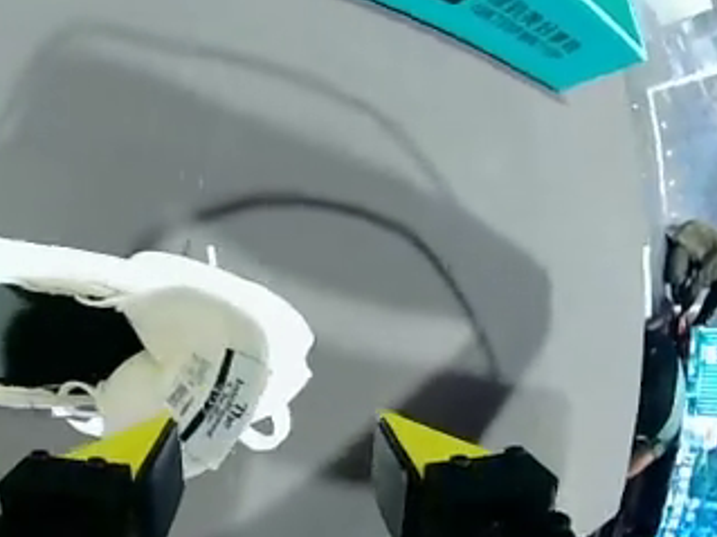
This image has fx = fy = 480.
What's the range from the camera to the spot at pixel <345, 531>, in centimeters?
Approx. 34.5 cm

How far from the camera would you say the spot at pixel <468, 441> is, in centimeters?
Approx. 42.5 cm

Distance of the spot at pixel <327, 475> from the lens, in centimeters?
Approx. 33.8 cm

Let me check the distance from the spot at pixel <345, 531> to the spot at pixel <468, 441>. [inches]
Approx. 5.8 in

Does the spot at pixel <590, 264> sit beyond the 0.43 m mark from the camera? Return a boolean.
True

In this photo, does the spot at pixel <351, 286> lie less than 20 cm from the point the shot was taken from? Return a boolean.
False

